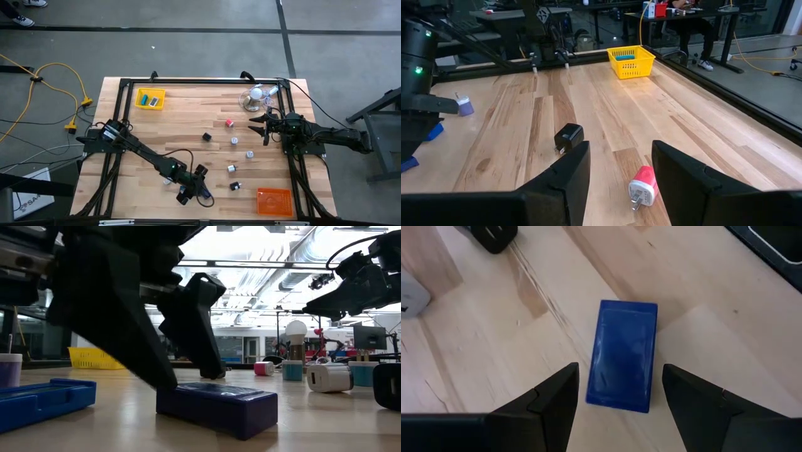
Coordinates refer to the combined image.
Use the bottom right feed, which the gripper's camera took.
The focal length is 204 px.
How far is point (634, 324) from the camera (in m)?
0.12
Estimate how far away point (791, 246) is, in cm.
12.2
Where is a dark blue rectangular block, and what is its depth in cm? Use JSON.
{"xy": [623, 355], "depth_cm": 11.2}
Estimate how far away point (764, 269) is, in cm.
13.2
